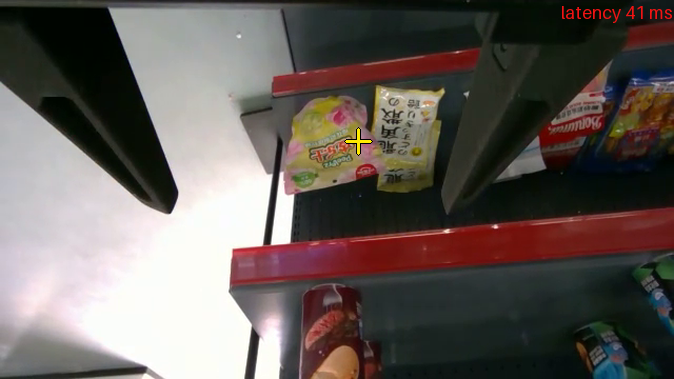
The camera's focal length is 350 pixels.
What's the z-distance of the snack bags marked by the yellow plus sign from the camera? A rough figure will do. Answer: 60 cm.
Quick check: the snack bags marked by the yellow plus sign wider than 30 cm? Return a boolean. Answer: False
